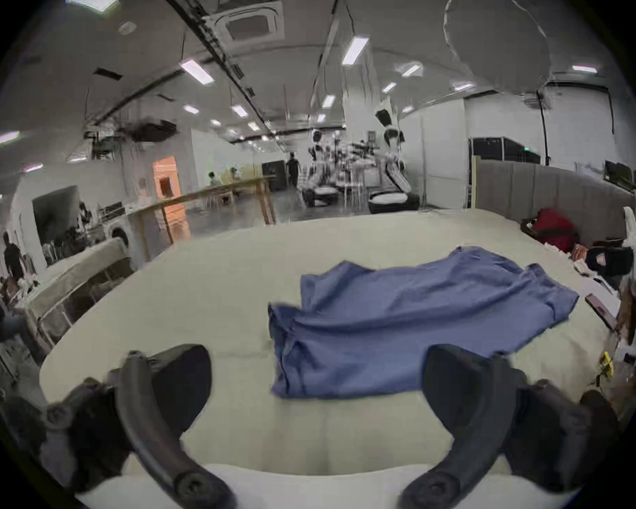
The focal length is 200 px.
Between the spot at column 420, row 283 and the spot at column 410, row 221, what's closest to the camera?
The spot at column 420, row 283 is closest.
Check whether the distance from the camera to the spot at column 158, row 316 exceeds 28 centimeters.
yes
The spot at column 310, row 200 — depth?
The camera is 374 centimeters from the spot at column 310, row 200.
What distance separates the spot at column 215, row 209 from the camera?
Depth: 595 centimeters.
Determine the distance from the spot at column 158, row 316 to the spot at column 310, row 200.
About 359 centimeters.
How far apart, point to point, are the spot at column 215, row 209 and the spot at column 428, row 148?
Estimated: 627 centimeters.
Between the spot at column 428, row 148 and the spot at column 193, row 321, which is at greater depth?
The farther one is the spot at column 428, row 148.
